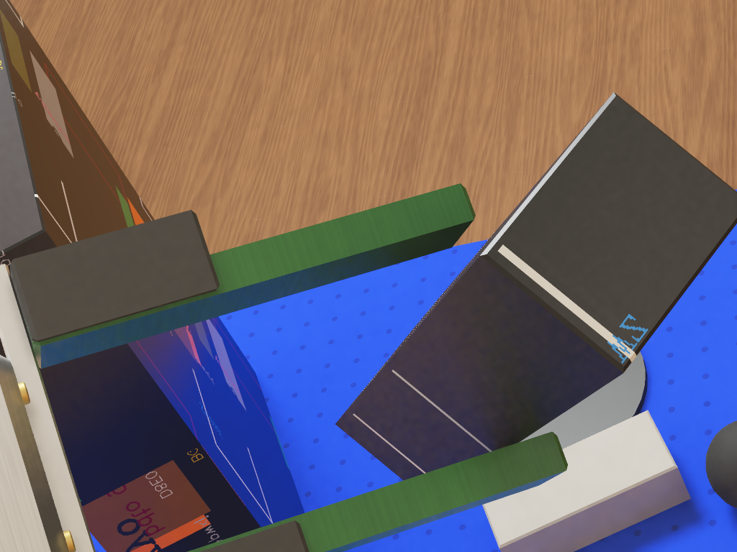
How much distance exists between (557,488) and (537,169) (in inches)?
58.87

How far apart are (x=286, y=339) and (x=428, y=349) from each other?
0.539m

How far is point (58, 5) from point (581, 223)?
276.8cm

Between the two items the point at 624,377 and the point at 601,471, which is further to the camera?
the point at 624,377

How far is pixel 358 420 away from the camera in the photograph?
0.467 metres

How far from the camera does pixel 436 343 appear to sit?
14.77 inches

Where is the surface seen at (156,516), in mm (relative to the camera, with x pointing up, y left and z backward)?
(-95, 84, -668)

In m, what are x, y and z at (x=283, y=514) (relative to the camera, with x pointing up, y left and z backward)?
(-0.107, 0.038, -0.760)

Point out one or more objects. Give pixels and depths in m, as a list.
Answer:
- box [549, 298]: 0.320 m

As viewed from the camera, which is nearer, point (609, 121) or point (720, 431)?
point (609, 121)

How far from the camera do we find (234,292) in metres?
0.392

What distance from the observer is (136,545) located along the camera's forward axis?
675mm

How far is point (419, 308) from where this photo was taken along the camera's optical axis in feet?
2.934

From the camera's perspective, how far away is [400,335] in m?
0.886

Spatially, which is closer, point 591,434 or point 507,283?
point 507,283

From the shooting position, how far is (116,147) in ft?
8.595

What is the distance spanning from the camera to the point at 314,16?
8.728 ft

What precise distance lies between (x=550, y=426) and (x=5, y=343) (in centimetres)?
45.3
